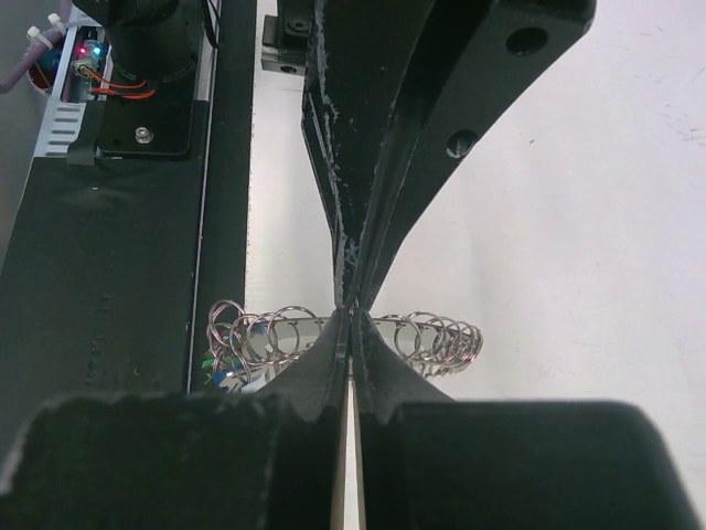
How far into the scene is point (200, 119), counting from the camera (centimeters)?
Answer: 36.7 cm
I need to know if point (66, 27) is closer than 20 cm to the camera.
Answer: No
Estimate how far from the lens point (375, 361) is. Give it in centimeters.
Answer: 9.9 cm
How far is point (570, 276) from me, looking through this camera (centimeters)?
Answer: 37.0 cm
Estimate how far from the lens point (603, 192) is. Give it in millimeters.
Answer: 412 mm
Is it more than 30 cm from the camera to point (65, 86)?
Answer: Yes
